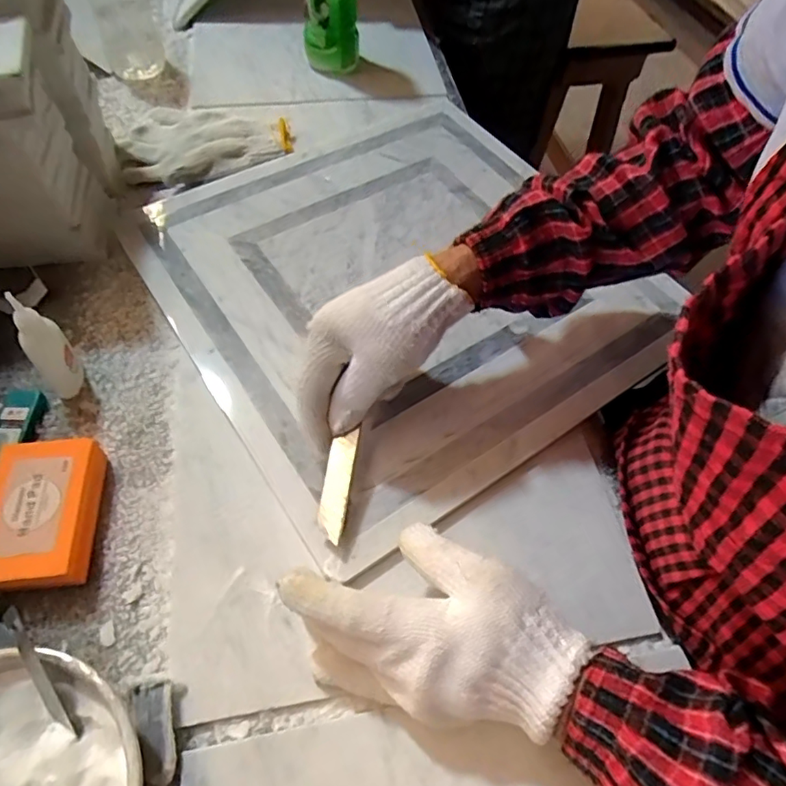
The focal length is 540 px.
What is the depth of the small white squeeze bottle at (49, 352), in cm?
39.5
